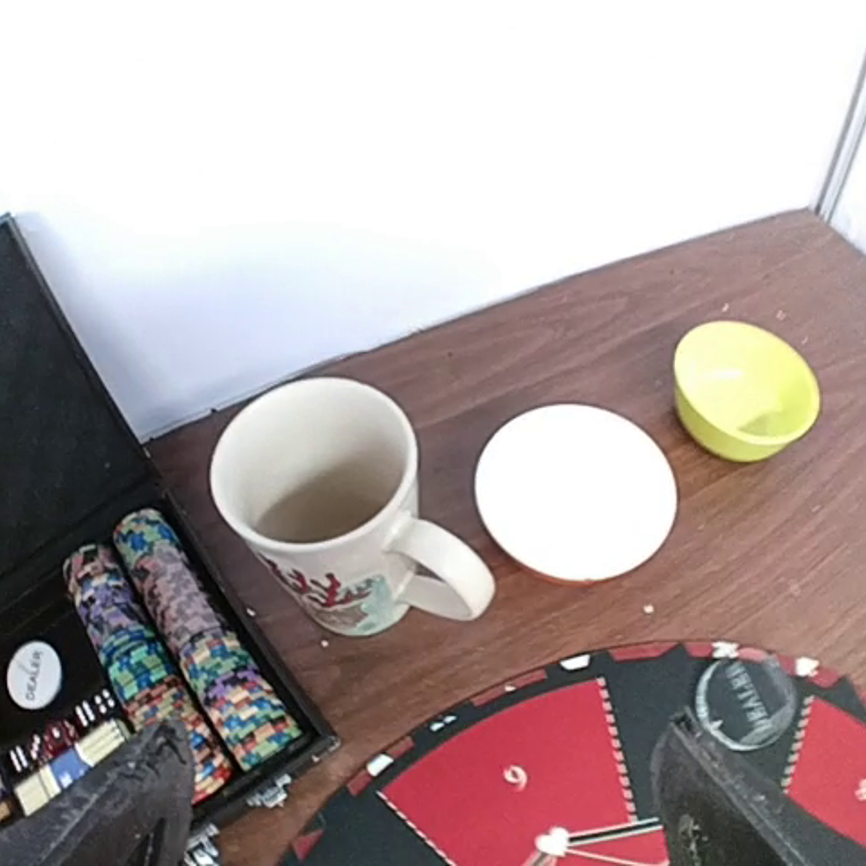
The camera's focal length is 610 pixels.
Q1. In the photo, does the mug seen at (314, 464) appear to the left of the hand? Yes or no?
A1. Yes.

Q2. If the hand keeps moving straight where it points, how far until the fingertips are level with the mug (centimeters)?
A2. 22.5

